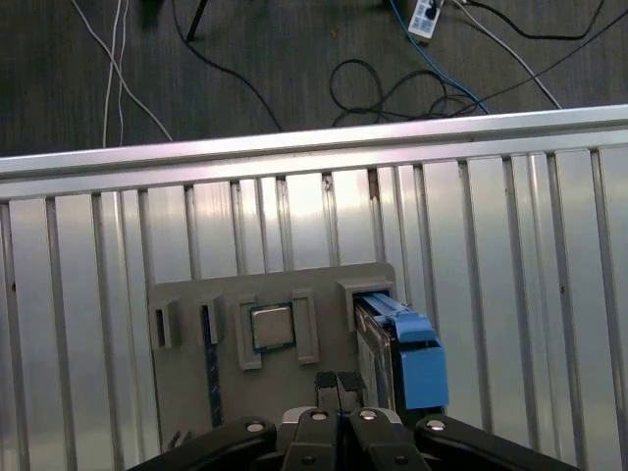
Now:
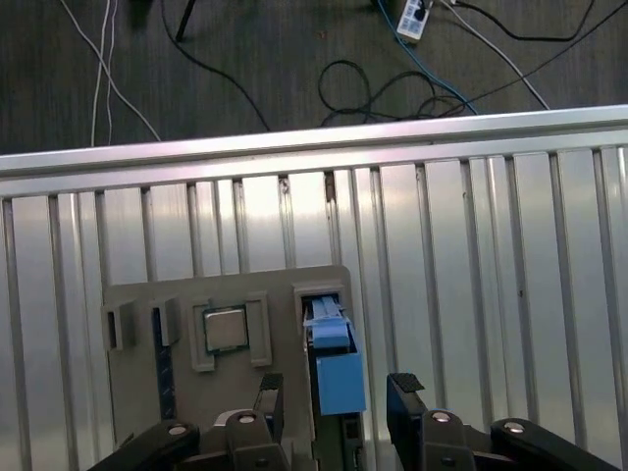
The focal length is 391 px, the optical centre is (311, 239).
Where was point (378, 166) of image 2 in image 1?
[421, 163]
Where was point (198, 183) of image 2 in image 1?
[242, 181]
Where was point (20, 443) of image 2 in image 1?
[65, 441]
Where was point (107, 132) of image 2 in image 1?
[118, 132]
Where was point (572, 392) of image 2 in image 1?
[615, 388]
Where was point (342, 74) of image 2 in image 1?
[354, 73]
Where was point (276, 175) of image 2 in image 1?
[319, 172]
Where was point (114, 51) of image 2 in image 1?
[125, 50]
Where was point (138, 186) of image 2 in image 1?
[182, 184]
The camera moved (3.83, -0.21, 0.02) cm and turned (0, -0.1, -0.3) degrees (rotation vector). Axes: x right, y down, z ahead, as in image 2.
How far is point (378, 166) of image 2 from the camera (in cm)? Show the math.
In image 1: (421, 163)
Lens distortion: small
Without the rotation = (421, 163) rotated by (0, 0.1, 0.3) degrees = (422, 164)
Disparity in x = 422 - 378 = 44 px
Pixels from centre = 422 - 311 = 111 px
Depth = (focal length * move right - pixels from centre * move ahead) / disparity = (391 * 3.83 - 111 * 0.02) / 44 = (1497.53 - 2.22) / 44 = 1495.31 / 44 = 34.0 cm
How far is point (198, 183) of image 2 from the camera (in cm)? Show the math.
In image 1: (242, 181)
Lens distortion: small
Without the rotation = (242, 181) rotated by (0, 0.1, 0.3) degrees = (243, 181)
Disparity in x = 243 - 198 = 45 px
Pixels from centre = 243 - 311 = -68 px
Depth = (focal length * move right - pixels from centre * move ahead) / disparity = (391 * 3.83 - (-68) * 0.02) / 45 = (1497.53 - (-1.36)) / 45 = 1498.89 / 45 = 33.3 cm
